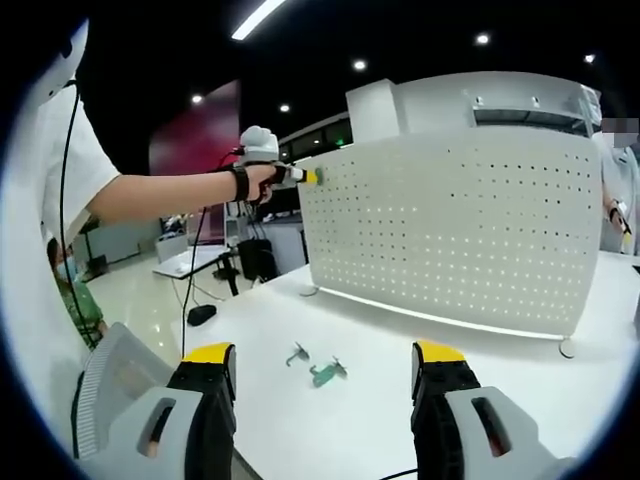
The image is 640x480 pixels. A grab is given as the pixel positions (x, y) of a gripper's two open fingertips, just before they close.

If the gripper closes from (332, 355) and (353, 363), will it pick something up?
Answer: No

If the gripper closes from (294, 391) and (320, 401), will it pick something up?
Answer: No

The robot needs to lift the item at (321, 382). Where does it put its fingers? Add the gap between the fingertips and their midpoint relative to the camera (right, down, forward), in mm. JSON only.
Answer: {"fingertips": [[309, 376], [354, 370]], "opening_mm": 73, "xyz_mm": [15, 204, 294]}

